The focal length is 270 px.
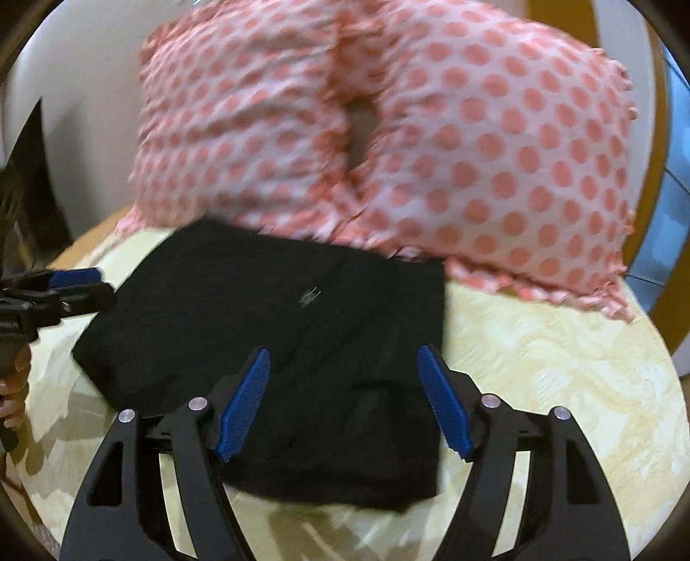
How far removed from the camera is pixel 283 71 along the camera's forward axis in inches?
10.40

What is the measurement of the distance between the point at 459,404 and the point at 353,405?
85mm

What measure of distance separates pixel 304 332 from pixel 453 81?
0.920 ft

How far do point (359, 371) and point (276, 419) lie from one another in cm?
6.2

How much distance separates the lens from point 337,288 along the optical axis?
0.226m

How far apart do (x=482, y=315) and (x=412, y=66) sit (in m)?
0.283

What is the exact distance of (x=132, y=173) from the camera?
0.365 m

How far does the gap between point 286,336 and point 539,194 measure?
277 millimetres

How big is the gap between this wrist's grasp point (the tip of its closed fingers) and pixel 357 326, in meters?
0.068

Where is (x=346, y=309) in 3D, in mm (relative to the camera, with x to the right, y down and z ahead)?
(1, 22, 207)

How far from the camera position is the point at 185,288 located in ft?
0.760

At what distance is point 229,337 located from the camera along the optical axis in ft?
0.626

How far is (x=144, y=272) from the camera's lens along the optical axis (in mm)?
247

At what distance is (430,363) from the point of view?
0.101 metres

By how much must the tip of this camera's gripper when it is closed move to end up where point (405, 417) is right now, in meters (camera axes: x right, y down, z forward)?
(0.034, 0.042, 0.006)

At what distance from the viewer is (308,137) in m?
0.308

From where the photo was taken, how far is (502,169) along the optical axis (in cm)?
21.7

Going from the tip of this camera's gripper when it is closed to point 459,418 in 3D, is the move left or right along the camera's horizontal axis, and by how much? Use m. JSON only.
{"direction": "right", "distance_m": 0.034}

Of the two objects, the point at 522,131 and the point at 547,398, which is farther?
the point at 522,131

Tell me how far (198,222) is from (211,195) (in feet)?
0.161

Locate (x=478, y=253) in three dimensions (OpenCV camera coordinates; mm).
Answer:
(151, -31, 274)

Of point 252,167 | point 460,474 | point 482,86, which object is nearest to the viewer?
point 460,474

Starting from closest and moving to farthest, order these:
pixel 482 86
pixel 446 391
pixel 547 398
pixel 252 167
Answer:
pixel 446 391 < pixel 547 398 < pixel 482 86 < pixel 252 167

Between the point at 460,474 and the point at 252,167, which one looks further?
the point at 252,167

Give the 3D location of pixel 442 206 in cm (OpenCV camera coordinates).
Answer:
(10.5, -8.0, 26.5)

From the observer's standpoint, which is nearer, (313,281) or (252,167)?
(313,281)

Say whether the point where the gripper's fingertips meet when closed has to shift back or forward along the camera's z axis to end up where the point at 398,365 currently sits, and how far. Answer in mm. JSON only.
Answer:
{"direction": "forward", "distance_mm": 37}
